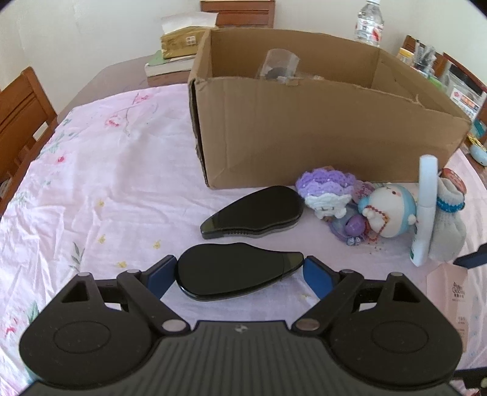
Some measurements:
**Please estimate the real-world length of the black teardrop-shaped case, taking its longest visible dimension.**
3.2 in

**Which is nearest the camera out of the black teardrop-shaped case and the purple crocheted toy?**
the black teardrop-shaped case

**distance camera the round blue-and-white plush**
5.8 in

